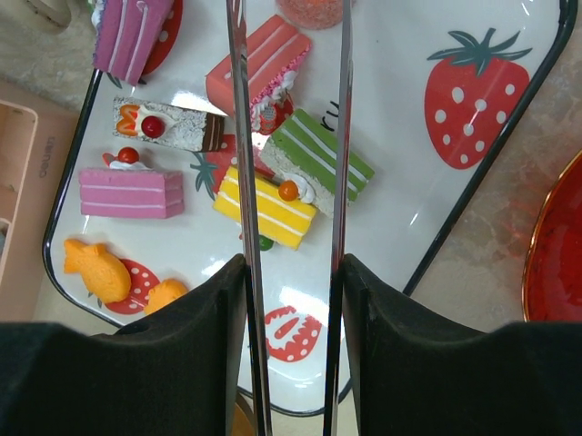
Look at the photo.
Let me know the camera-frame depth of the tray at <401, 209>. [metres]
0.250

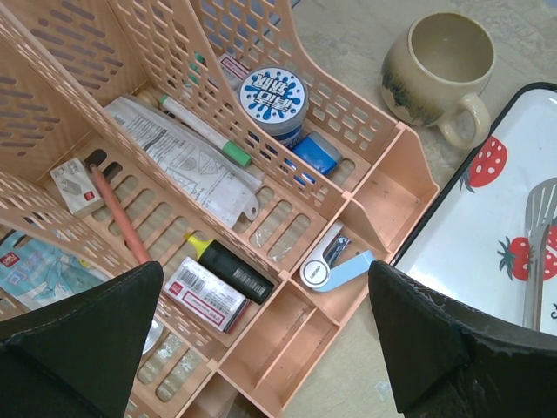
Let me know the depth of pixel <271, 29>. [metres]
0.298

